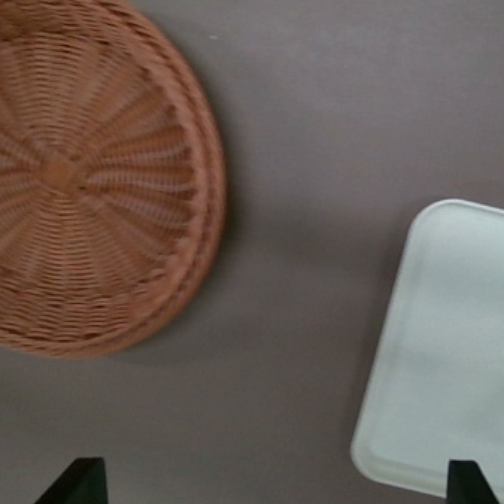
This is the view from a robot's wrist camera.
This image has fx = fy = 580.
| fingertip plane to the tray at (501,291) | 12.7 inches. |
| the tray at (501,291) lateral side | Right. |
